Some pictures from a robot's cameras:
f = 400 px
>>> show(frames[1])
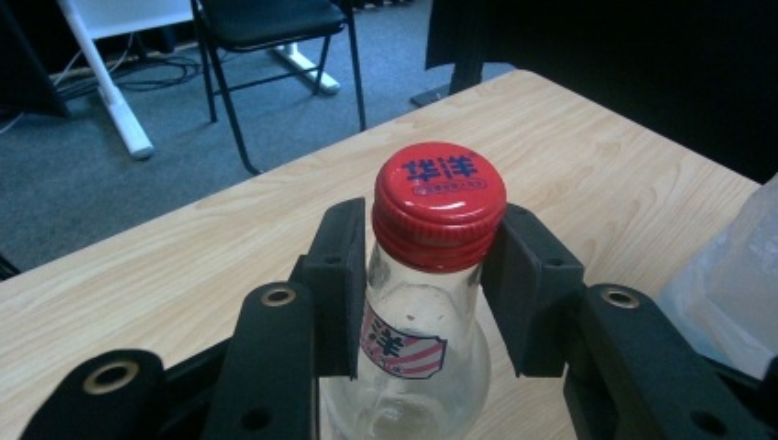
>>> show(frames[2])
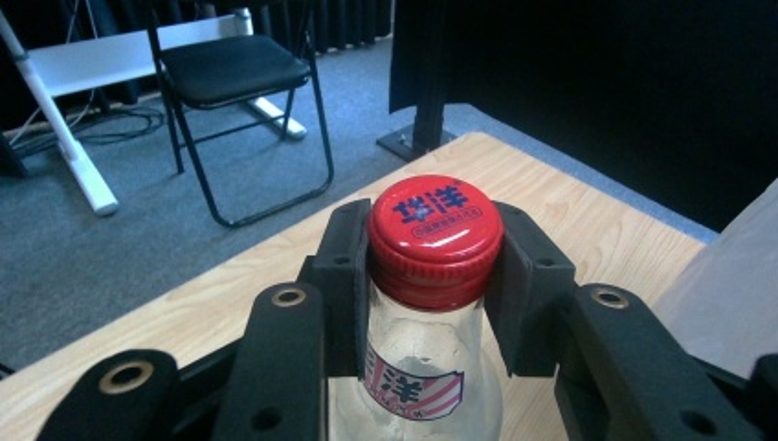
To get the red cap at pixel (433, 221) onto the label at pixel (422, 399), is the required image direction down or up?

Down.

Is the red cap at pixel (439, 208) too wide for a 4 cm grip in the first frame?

No.

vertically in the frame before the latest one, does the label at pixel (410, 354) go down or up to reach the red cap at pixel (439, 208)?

Up.

